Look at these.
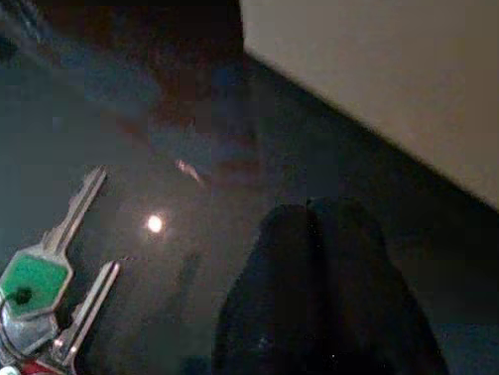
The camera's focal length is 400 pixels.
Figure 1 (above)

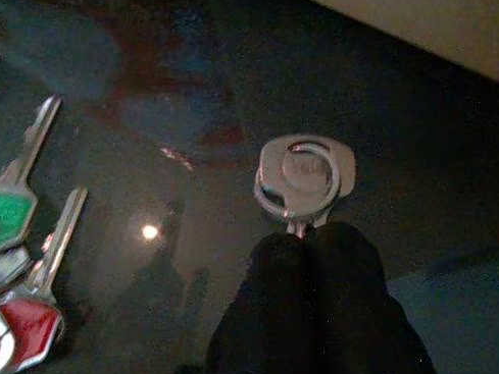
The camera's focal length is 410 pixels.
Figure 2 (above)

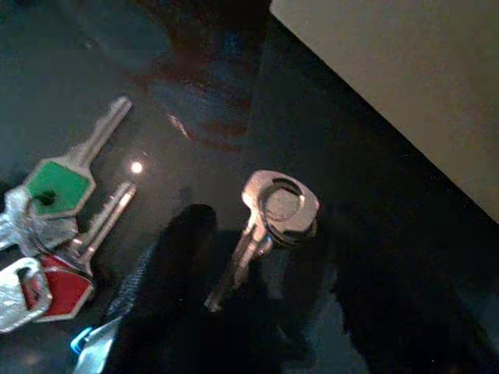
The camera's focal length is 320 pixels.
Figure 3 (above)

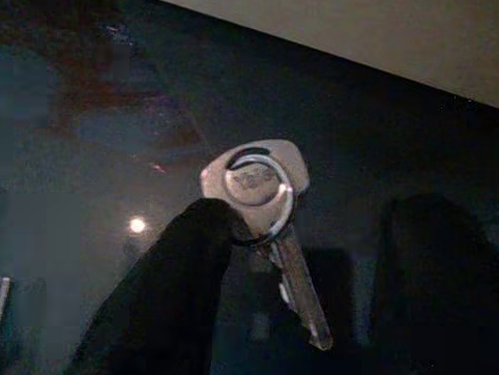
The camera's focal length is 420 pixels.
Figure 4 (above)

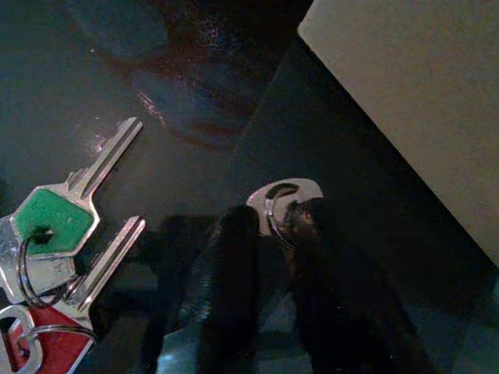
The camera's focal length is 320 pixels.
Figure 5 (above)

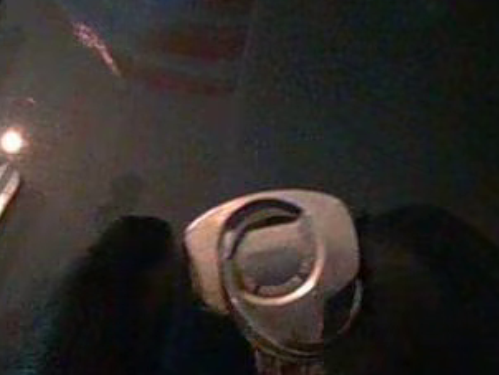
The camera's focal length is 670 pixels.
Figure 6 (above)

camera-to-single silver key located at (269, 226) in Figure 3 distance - 10.5 centimeters
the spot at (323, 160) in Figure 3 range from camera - 13.1 centimeters
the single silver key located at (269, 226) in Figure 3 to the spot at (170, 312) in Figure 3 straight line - 4.8 centimeters
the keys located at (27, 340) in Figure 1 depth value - 13.5 centimeters
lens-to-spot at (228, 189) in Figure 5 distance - 11.6 centimeters
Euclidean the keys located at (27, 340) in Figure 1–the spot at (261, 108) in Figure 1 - 11.3 centimeters
